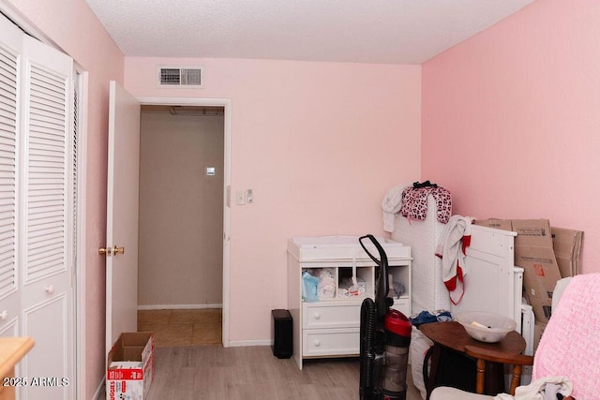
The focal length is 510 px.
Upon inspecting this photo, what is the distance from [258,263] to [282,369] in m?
0.93

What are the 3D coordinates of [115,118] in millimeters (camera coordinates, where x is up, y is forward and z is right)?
(518, 3236, -1171)

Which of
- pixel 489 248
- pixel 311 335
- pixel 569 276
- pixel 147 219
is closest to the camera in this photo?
pixel 569 276

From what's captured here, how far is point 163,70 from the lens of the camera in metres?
4.21

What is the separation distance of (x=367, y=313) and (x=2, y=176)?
1.95 metres

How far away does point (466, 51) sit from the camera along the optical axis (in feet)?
12.0

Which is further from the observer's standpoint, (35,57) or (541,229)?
(541,229)

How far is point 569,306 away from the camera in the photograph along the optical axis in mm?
2121

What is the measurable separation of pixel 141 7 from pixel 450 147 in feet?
7.90

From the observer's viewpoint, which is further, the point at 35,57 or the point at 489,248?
the point at 489,248

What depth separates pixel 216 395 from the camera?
10.9 ft

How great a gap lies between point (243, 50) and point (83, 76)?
140 centimetres

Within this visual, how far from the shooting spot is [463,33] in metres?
3.51

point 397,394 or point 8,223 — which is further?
point 397,394

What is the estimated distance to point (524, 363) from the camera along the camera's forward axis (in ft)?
7.72

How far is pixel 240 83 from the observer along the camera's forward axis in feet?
14.1

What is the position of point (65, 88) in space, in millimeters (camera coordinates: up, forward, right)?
(549, 2506, -1155)

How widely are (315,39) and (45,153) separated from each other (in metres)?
2.09

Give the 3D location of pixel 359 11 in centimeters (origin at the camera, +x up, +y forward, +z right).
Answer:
(114, 309, 36)

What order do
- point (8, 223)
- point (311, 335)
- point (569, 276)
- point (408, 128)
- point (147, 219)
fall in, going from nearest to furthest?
point (8, 223)
point (569, 276)
point (311, 335)
point (408, 128)
point (147, 219)

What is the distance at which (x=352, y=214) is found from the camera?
4.43m

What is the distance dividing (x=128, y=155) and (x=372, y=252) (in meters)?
1.94

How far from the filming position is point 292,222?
4.36m
